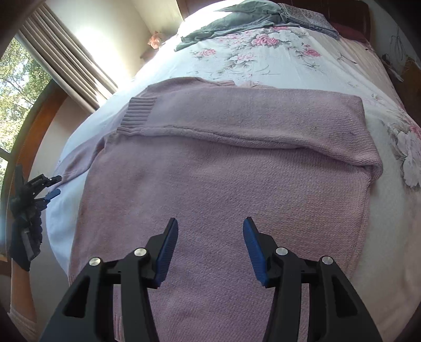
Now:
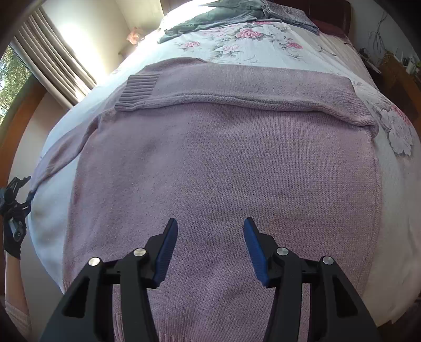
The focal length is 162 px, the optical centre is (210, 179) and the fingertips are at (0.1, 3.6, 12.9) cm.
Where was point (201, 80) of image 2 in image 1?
[187, 110]
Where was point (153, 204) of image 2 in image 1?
[137, 228]
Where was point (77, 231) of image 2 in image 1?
[82, 238]
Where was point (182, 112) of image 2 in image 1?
[167, 145]
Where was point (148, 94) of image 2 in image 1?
[144, 120]
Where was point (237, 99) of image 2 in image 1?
[215, 135]
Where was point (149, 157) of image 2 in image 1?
[139, 185]
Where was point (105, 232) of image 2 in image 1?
[103, 243]
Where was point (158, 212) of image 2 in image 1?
[140, 236]
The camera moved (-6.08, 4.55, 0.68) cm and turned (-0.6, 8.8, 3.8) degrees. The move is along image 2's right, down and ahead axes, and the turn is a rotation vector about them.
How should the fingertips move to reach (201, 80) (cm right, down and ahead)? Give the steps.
Match in image 1: (187, 110)
Lens distortion: large, but it mostly cancels out here
With the camera's turn undone = (187, 110) rotated by (0.6, -8.8, -3.8) degrees = (156, 108)
Parallax in x = 156 - 201 = -45 px
Pixels from centre = 156 - 210 = -54 px
Depth = (focal length × move right - pixels from centre × move ahead) / parallax = (162 × (-6.08) - (-54) × 0.68) / (-45) = (-984.96 - (-36.72)) / (-45) = -948.24 / (-45) = 21.1 cm
Right of the camera ≈ -1.4 cm
Down from the camera ≈ -14.9 cm
From the fingertips = (right, down, depth) - fingertips = (-1.4, -14.9, 21.1) - (0.1, 3.6, 12.9) = (-1.5, -18.5, 8.2) cm
Is that point where the fingertips would close? no
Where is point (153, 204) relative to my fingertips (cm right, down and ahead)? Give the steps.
Match in image 1: (137, 228)
Lens distortion: too large to triangulate
Estimated depth ≈ 17.8 cm
Right of the camera ≈ -6.6 cm
Down from the camera ≈ 2.8 cm
From the fingertips = (right, down, depth) - fingertips = (-6.6, 2.8, 17.8) - (0.1, 3.6, 12.9) = (-6.7, -0.8, 4.9) cm
Is that point where the fingertips would close? no
